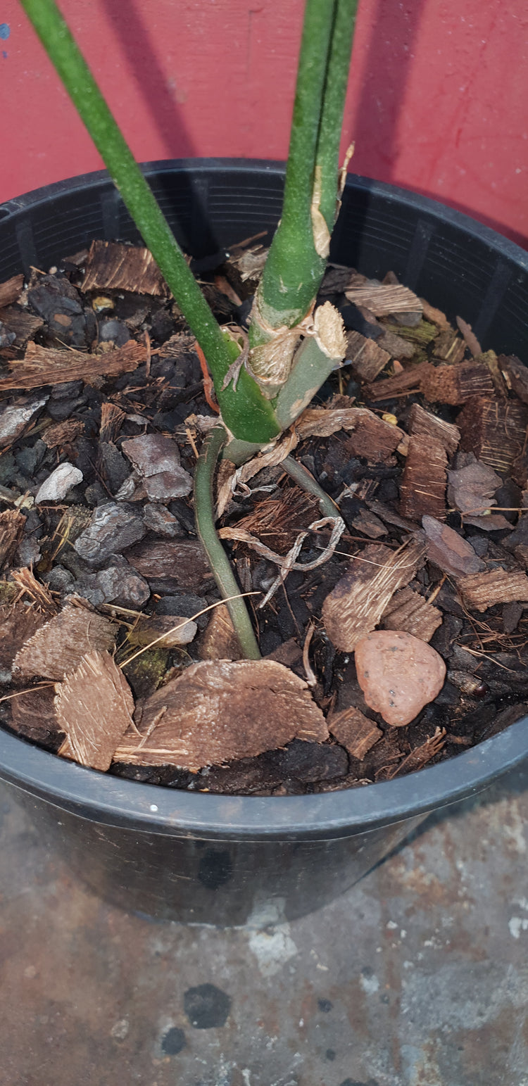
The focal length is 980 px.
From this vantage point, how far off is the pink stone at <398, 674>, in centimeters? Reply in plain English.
The estimated depth of the pink stone at <398, 674> from the camera is 45.3cm.
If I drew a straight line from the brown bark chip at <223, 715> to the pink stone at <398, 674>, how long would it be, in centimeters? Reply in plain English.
A string stretched from the brown bark chip at <223, 715> to the pink stone at <398, 674> would measure 8.3cm.
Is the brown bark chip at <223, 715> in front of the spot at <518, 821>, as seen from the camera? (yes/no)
yes
